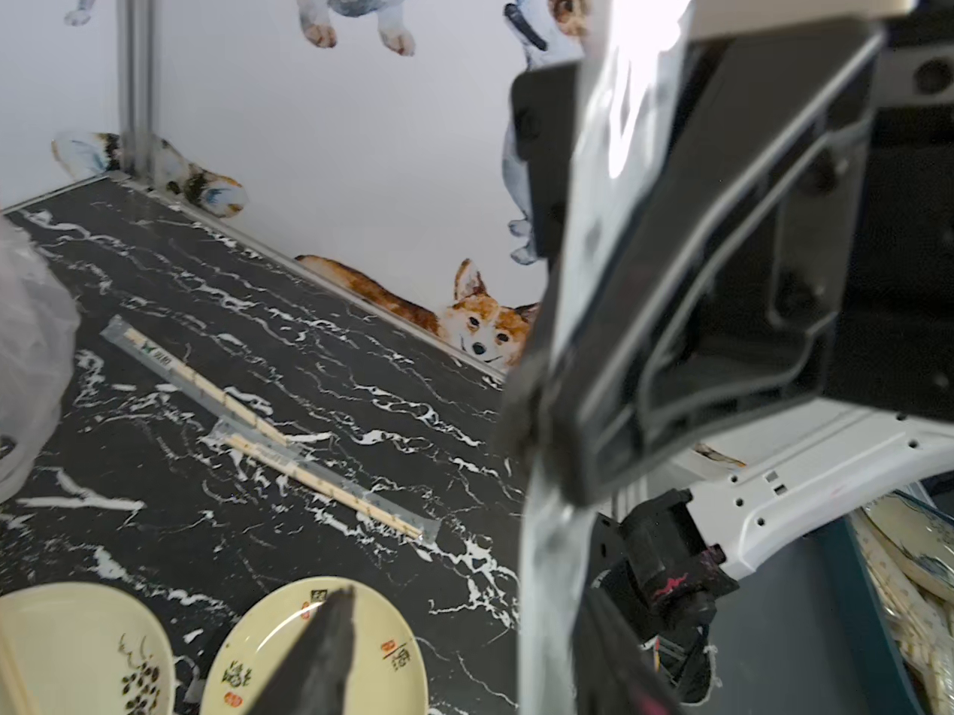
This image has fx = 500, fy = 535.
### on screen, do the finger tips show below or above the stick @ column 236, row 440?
below

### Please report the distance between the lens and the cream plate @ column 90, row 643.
12.7 inches

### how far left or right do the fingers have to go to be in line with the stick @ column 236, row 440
8.4 inches to the left

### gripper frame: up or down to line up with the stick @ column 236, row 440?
down

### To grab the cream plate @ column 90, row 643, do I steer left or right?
left

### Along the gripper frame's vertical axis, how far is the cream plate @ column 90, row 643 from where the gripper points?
8.8 inches down

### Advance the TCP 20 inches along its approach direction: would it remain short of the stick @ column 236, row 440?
no

